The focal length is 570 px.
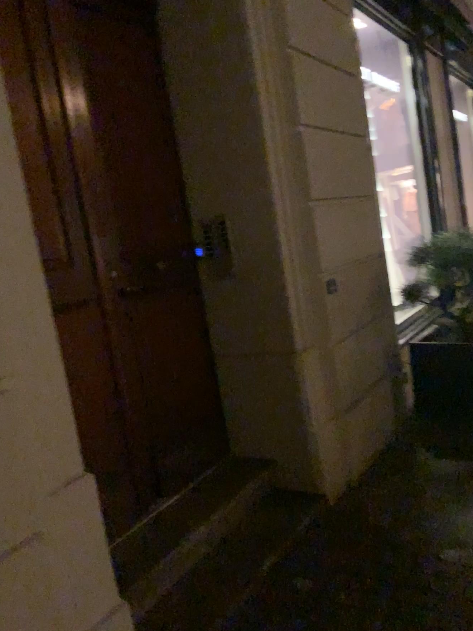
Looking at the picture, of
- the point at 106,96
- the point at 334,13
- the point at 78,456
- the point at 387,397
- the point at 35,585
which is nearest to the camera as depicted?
the point at 35,585

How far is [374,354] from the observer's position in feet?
11.4

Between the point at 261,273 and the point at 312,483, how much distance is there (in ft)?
3.59

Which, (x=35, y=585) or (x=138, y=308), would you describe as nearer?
(x=35, y=585)

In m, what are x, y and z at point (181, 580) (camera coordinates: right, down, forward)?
(-0.22, 1.05, 2.30)

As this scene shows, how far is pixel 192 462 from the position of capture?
2.87 metres

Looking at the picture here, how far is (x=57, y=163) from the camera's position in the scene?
90.1 inches

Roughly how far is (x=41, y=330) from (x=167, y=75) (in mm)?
1892

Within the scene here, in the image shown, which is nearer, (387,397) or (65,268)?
(65,268)

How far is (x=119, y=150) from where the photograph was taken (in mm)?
2602

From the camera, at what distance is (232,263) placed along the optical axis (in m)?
2.98

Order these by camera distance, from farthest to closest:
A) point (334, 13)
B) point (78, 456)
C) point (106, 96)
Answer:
point (334, 13) > point (106, 96) > point (78, 456)

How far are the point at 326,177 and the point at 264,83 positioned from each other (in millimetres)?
621

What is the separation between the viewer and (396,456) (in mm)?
3341

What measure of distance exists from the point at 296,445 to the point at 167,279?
107 centimetres

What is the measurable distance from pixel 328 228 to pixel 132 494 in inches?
65.5

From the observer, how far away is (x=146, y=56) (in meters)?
2.82

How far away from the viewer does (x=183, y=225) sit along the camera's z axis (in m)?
2.99

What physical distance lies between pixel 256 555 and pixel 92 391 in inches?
38.6

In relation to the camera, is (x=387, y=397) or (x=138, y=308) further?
(x=387, y=397)

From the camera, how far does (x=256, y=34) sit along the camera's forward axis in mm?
2682

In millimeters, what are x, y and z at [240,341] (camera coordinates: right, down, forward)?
(20, 135, 3034)

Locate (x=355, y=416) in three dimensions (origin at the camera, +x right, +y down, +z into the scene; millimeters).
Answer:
(656, 554, 3166)
